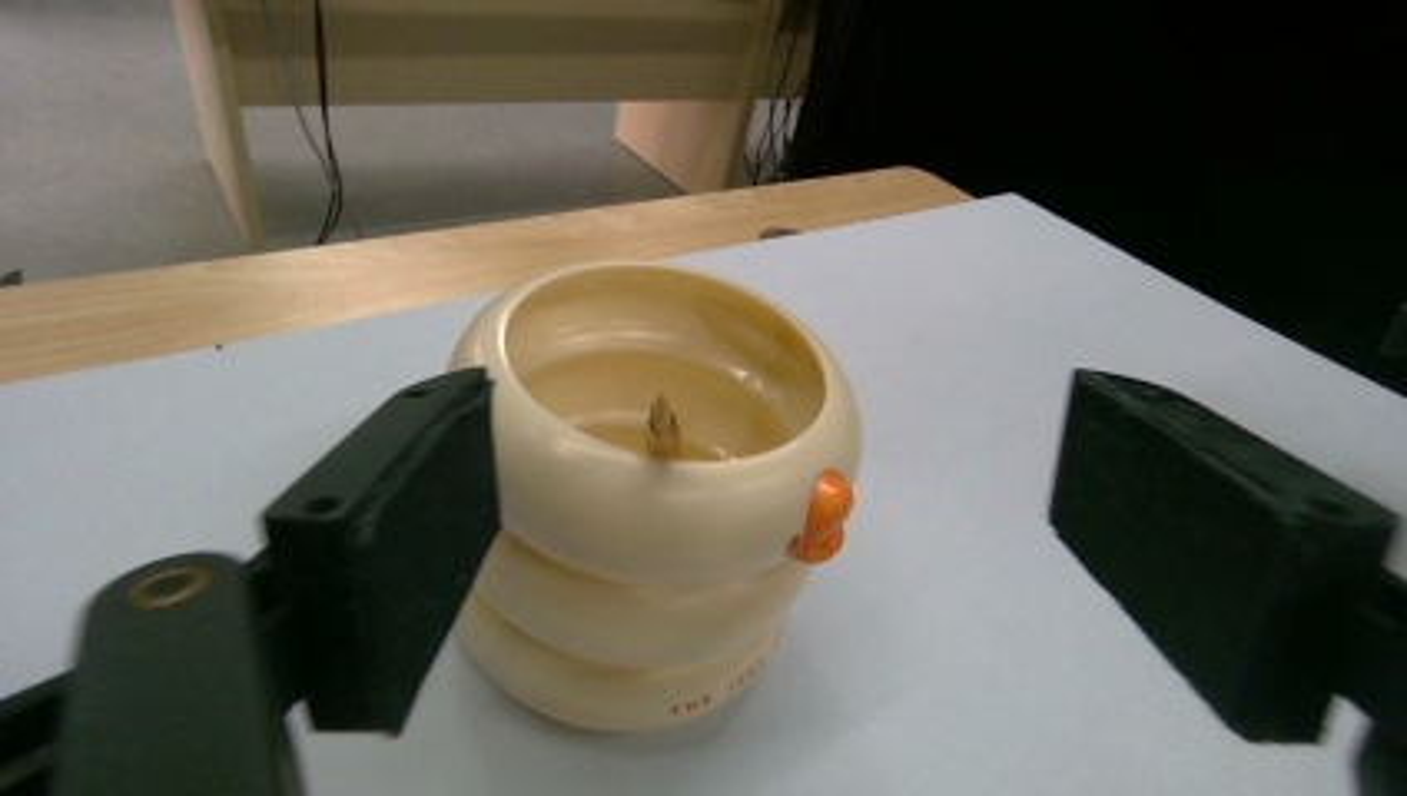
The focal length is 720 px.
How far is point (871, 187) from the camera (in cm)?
61.8
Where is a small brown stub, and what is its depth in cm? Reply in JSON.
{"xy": [662, 429], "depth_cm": 14.2}
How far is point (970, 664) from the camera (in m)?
0.24
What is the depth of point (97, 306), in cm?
31.6
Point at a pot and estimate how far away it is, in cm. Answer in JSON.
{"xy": [655, 499], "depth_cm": 14.5}
